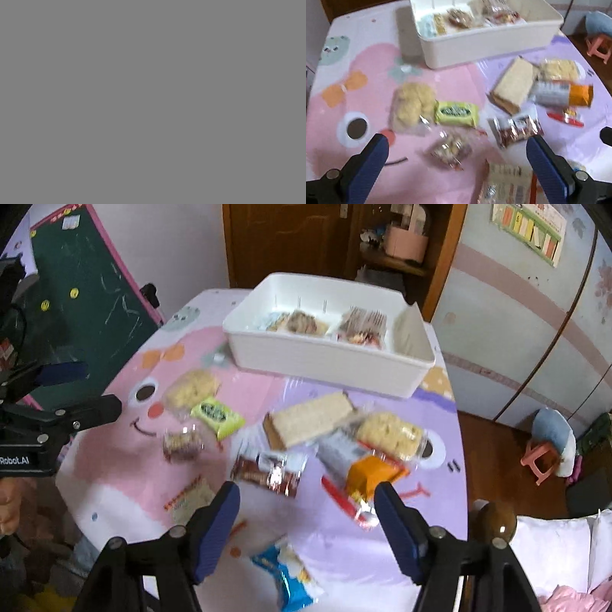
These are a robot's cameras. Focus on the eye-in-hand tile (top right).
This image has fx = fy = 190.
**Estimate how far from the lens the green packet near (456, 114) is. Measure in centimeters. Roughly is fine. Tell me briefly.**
From the lens, the green packet near (456, 114) is about 28 centimeters away.

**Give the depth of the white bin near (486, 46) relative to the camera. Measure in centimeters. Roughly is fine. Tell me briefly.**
The white bin near (486, 46) is at a depth of 34 centimeters.

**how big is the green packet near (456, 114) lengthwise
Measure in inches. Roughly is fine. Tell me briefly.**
The longest visible dimension of the green packet near (456, 114) is 3 inches.

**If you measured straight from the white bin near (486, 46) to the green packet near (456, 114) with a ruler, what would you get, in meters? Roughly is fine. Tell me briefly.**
From the white bin near (486, 46) to the green packet near (456, 114) it is 0.14 meters.

